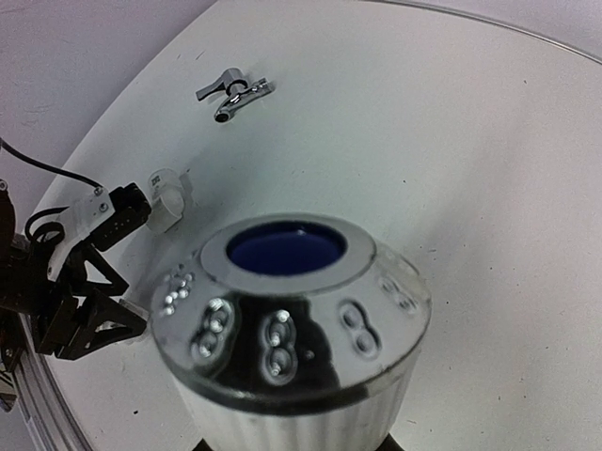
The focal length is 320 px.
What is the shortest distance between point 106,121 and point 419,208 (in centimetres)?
55.3

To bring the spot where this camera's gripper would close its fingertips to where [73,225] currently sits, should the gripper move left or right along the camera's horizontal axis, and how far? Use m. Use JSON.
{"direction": "left", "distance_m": 0.165}

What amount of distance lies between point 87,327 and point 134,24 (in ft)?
1.95

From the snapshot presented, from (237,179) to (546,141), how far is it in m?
0.31

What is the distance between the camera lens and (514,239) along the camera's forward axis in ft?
0.70

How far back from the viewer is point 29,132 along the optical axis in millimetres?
451

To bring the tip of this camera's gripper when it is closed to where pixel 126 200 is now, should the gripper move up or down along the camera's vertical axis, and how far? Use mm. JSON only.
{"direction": "up", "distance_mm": 70}

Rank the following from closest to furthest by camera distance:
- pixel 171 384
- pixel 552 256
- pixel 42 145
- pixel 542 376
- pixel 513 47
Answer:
pixel 542 376
pixel 552 256
pixel 171 384
pixel 513 47
pixel 42 145

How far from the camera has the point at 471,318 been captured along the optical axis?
0.20 m

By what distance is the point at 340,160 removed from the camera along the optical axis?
300 millimetres

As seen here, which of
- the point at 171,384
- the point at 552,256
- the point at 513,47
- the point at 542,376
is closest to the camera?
the point at 542,376

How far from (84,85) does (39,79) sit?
96 millimetres

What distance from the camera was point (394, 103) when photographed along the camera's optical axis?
0.31 m

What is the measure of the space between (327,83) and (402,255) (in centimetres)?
22.3

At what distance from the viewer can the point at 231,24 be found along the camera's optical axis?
1.670 feet

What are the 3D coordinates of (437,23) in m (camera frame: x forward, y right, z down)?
(0.343, 0.190, -0.268)

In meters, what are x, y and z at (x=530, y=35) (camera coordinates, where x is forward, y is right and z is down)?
(0.294, 0.308, -0.249)

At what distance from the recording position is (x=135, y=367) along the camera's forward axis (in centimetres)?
27.9

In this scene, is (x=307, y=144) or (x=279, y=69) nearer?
(x=307, y=144)

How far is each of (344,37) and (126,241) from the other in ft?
1.27

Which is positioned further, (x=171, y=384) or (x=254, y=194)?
(x=254, y=194)

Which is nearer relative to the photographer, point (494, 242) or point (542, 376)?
point (542, 376)

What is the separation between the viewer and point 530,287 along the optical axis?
196mm

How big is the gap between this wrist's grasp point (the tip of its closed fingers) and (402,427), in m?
0.15

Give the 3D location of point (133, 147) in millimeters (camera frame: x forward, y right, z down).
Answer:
(434, -240, -116)

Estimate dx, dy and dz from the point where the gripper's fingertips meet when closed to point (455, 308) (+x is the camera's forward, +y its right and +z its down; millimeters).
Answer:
(118, 116, 9)

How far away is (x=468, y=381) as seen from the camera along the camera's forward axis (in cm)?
18.7
